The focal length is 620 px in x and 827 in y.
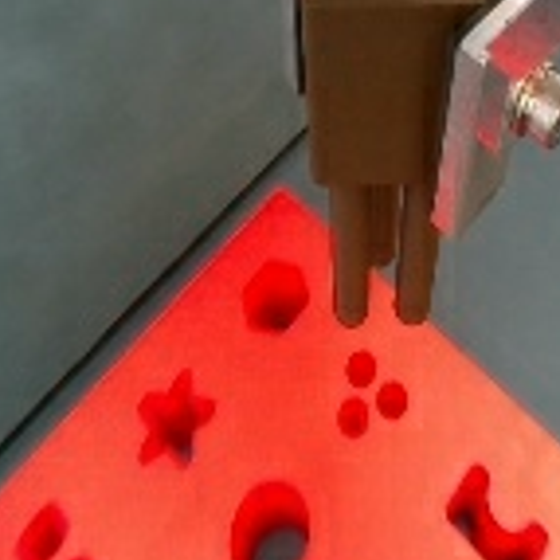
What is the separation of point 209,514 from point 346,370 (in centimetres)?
8.3

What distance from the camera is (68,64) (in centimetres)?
37.0

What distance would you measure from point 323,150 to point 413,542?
6.89 inches

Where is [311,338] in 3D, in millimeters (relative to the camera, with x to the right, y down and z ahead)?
(17, 23, 318)

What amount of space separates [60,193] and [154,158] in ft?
0.189

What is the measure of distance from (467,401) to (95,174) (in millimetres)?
238

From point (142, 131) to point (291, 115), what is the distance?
0.356 ft

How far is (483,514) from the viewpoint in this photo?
281 millimetres

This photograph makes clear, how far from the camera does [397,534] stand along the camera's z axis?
271 mm

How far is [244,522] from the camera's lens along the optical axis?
29.6 cm

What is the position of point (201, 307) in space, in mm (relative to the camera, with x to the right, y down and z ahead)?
(-41, 11, 336)

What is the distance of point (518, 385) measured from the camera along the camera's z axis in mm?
345

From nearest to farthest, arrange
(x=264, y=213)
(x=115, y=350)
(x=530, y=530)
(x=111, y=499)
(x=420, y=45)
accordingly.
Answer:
(x=420, y=45) → (x=530, y=530) → (x=111, y=499) → (x=264, y=213) → (x=115, y=350)

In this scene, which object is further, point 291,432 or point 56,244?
point 56,244

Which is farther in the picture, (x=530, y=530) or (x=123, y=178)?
(x=123, y=178)

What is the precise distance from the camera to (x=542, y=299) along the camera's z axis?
36.6 centimetres

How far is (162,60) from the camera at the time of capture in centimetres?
39.4

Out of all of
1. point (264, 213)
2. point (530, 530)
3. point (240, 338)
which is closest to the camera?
point (530, 530)

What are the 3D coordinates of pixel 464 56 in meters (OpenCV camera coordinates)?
(0.033, -0.030, 0.105)

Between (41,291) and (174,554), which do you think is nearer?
(174,554)

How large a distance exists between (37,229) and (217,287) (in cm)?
11.2

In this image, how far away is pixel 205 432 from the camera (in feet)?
0.998

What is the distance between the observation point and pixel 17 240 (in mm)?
365
